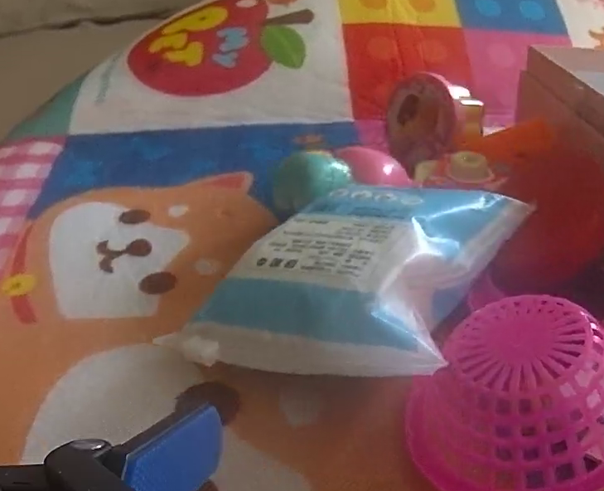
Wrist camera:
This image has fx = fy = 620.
estimated depth of the play mat at (82, 373) - 221 millimeters.
the blue packet at (347, 282) z-depth - 189 millimeters.
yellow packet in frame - No.
